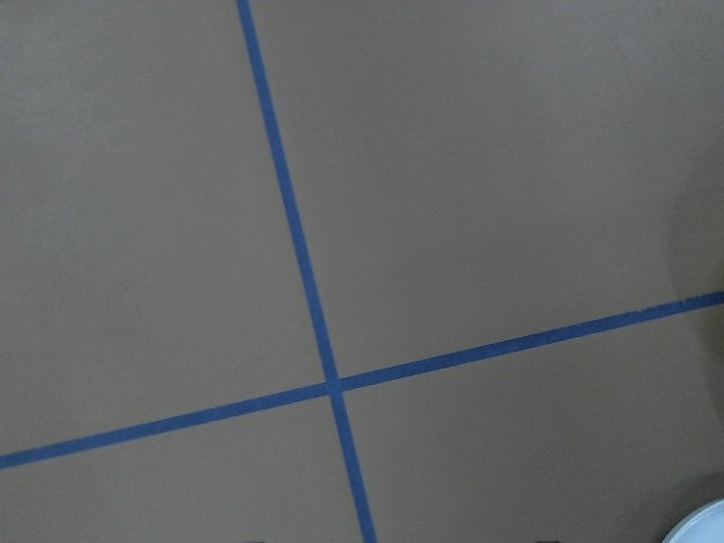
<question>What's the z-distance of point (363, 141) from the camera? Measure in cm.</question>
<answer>approx. 39.0 cm</answer>
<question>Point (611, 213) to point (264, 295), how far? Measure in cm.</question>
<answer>approx. 26.0 cm</answer>
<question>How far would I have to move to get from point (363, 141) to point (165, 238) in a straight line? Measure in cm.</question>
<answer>approx. 16.3 cm</answer>
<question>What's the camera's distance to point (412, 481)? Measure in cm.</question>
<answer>approx. 37.7 cm</answer>
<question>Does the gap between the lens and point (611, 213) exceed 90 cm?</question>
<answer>no</answer>
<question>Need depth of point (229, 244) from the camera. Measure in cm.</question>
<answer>approx. 38.8 cm</answer>
